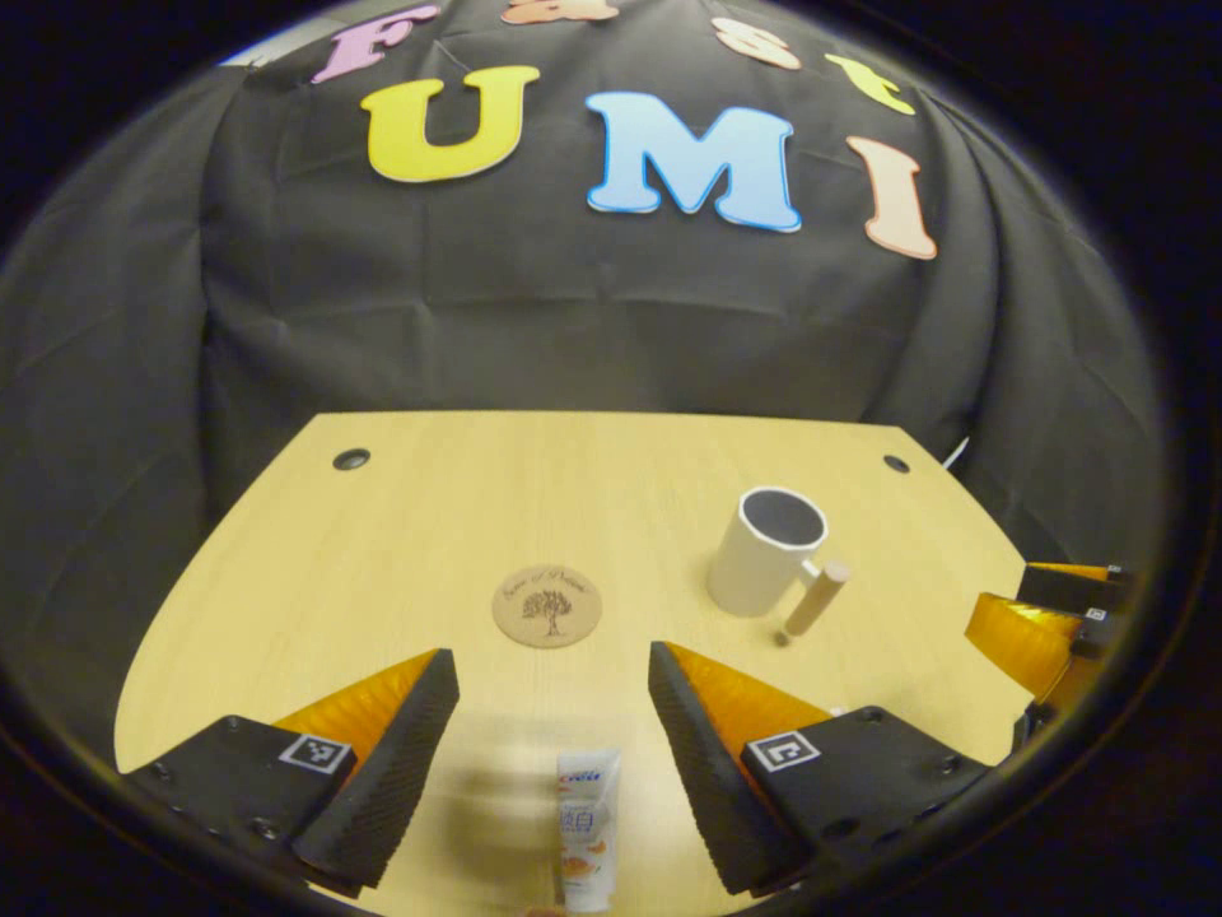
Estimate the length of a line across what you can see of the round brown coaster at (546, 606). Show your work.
True size: about 10.0 cm
Opposite edges: (491, 606), (601, 606)
Size in the image = 601 - 491 = 110 px
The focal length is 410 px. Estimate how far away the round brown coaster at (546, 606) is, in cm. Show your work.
Distance = focal length * true size / size in the image = 410 * 10.0 / 110 = 37.3 cm
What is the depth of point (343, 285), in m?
0.665
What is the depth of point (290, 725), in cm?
7.1
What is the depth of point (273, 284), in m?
0.645
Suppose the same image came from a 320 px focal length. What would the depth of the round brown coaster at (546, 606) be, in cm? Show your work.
Distance = focal length * true size / size in the image = 320 * 10.0 / 110 = 29.1 cm
